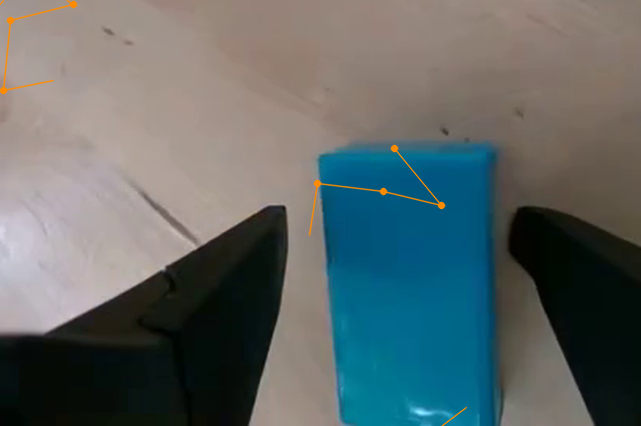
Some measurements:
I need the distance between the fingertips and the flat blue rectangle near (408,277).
19 millimeters.

